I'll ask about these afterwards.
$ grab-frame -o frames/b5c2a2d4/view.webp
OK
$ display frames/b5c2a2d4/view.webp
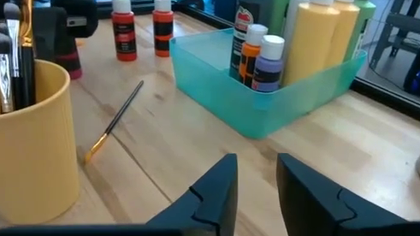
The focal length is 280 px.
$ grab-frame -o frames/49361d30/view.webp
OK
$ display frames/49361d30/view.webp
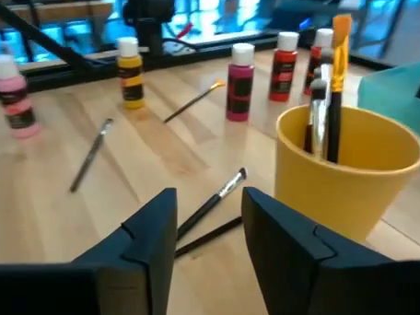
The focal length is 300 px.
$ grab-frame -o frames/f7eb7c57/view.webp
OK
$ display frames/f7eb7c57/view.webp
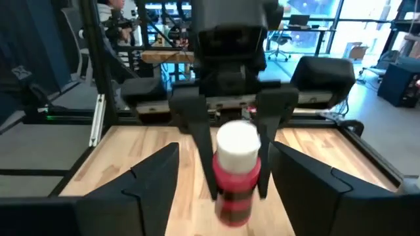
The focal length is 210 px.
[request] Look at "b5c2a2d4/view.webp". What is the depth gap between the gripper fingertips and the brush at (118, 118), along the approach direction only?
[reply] Something like 0.214m.
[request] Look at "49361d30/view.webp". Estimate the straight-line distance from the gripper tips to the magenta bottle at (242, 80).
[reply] It's 0.300m.
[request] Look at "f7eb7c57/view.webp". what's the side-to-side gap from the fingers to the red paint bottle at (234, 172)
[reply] Should be 0.005m to the right.
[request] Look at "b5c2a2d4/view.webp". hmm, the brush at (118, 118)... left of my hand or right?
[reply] Left, I think.
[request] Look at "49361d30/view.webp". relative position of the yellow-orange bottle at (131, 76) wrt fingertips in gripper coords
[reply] 0.089m to the left, 0.006m up and 0.336m forward.
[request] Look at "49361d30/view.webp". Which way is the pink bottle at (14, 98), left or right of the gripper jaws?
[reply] The answer is left.
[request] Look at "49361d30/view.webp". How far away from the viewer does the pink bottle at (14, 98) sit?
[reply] I'd say 0.353m.
